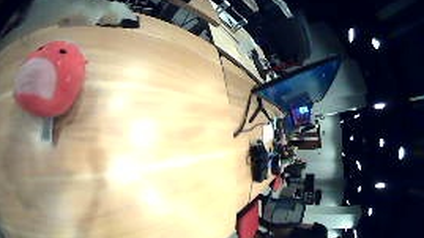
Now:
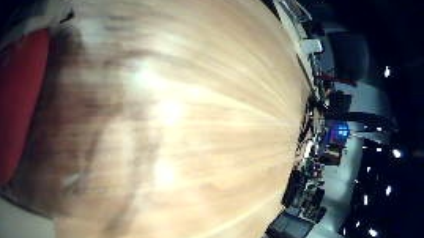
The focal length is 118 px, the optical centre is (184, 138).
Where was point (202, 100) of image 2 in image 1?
[136, 88]
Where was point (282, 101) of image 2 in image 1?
[196, 87]
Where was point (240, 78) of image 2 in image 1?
[155, 78]
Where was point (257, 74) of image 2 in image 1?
[168, 75]
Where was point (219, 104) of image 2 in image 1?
[144, 90]
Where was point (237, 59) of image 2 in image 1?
[153, 70]
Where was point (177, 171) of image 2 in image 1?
[127, 115]
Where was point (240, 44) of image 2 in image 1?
[155, 63]
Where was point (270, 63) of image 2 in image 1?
[180, 68]
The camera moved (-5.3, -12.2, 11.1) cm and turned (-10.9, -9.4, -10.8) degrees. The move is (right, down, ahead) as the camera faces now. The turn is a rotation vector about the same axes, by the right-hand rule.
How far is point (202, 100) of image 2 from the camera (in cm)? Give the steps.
Match in image 1: (136, 88)
Lens distortion: too large to triangulate
Depth by eye ≈ 9.1 cm
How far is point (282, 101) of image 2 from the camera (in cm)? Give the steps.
Match in image 1: (196, 87)
Lens distortion: too large to triangulate
Depth by eye ≈ 15.6 cm
